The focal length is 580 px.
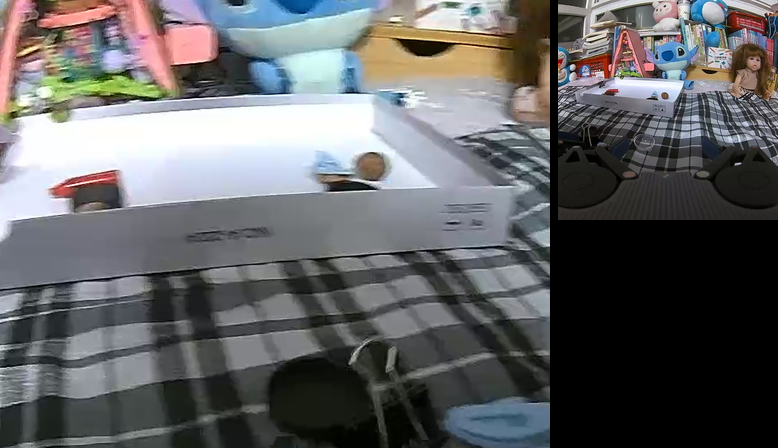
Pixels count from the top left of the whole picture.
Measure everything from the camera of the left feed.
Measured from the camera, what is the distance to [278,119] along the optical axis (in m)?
0.472

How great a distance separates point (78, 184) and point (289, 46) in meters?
0.227

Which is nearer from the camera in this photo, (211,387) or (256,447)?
(256,447)

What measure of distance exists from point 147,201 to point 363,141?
0.619 feet

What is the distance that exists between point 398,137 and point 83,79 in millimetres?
259

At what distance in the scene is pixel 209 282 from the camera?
0.258m

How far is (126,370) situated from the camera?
204 mm

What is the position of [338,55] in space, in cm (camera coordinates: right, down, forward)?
(5.3, -15.0, 49.8)

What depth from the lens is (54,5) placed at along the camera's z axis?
0.432 metres

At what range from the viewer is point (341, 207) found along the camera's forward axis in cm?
27.0

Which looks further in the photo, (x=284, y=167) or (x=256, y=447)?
(x=284, y=167)

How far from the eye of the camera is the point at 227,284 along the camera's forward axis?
0.256 metres

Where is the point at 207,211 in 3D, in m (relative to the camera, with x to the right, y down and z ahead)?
(-0.030, -0.006, 0.258)

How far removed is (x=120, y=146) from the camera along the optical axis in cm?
43.2

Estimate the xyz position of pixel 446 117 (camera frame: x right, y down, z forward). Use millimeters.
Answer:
(164, -107, 549)

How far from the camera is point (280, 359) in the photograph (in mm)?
208

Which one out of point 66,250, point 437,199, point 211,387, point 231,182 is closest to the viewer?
point 211,387

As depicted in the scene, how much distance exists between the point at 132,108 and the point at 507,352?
0.345 meters

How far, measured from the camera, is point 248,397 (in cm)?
19.0

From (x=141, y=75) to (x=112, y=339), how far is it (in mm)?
300

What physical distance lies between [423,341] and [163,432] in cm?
10.5

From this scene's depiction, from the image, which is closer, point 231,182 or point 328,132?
point 231,182

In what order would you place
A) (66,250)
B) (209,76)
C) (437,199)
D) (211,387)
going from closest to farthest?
(211,387)
(66,250)
(437,199)
(209,76)
